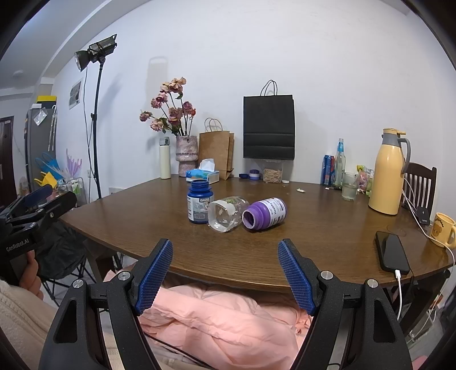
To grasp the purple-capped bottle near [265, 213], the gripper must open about 61 millimetres.
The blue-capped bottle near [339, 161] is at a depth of 780 millimetres.
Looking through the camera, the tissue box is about 817 millimetres away.
